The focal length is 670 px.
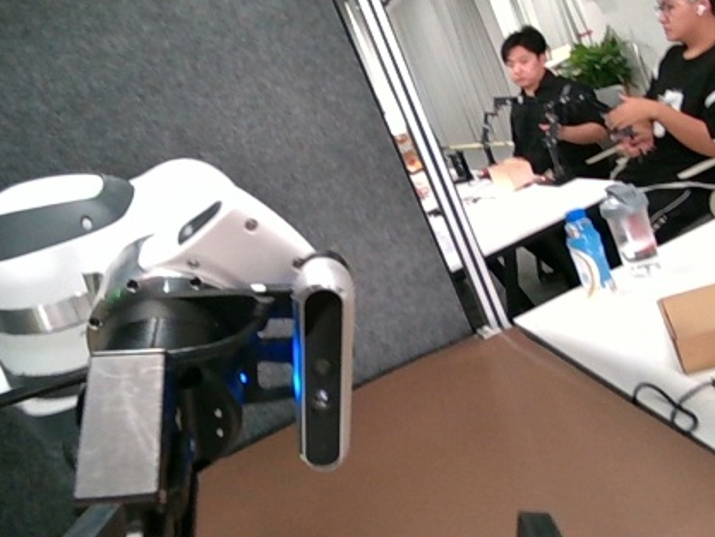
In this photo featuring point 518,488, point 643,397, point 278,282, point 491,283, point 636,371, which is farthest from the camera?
point 491,283

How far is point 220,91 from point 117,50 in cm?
21.2

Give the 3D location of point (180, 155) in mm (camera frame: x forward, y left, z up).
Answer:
(1378, 363, 233)

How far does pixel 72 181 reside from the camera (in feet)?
1.44

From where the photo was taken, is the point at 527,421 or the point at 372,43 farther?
the point at 372,43

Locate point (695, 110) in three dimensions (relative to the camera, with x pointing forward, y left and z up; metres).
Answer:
(2.467, -1.270, 0.593)

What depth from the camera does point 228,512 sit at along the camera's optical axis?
1.20 metres

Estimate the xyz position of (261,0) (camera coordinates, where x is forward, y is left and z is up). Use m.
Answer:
(1.366, 0.196, 0.546)

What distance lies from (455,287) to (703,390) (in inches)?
25.51

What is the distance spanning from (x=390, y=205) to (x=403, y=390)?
404 millimetres

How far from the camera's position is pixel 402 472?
1.08 metres

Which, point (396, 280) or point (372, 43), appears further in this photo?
point (396, 280)

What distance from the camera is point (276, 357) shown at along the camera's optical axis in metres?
0.37

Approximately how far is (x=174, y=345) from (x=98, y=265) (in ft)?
0.39

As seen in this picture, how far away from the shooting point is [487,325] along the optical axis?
1493 millimetres

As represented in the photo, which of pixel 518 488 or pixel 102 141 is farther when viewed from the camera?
pixel 102 141

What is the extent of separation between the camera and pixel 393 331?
4.917ft

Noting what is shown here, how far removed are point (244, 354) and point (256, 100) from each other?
44.12 inches

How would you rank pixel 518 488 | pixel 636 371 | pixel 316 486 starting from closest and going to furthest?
pixel 518 488 → pixel 636 371 → pixel 316 486

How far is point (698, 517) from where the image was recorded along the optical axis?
734 mm

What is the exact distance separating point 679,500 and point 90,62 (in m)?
1.27

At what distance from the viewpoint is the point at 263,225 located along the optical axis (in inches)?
13.51

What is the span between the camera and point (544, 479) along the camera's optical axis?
91.0 centimetres
